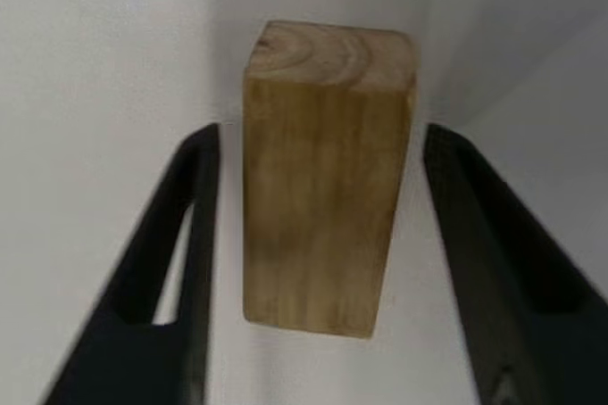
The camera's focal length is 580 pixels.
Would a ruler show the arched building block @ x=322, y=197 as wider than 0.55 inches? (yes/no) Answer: Yes
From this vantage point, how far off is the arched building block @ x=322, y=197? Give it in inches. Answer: 4.5
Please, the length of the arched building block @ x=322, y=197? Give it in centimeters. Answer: 6.9
